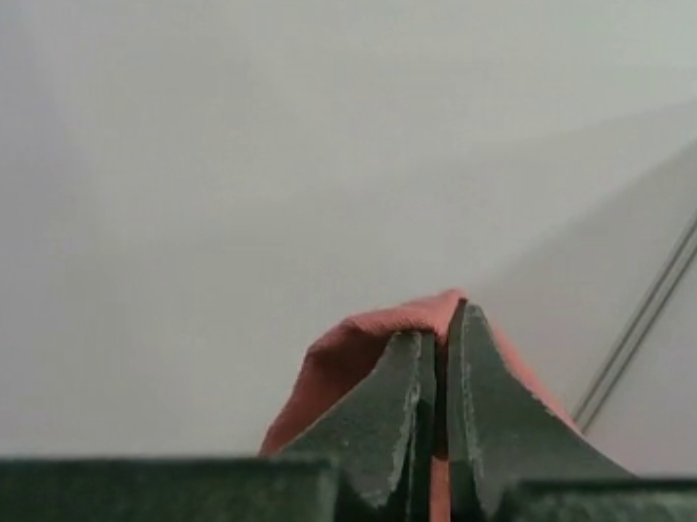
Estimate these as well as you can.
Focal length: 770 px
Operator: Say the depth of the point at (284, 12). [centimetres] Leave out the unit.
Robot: 79.7
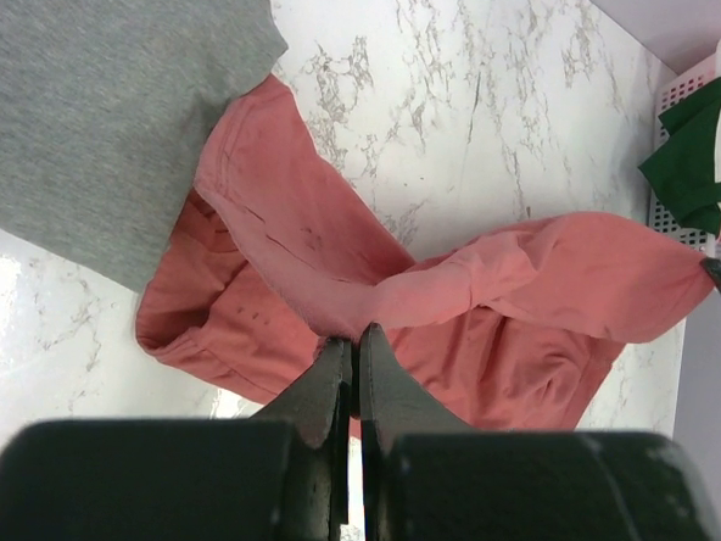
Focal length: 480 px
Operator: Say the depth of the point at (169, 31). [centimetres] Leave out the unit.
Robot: 32.5
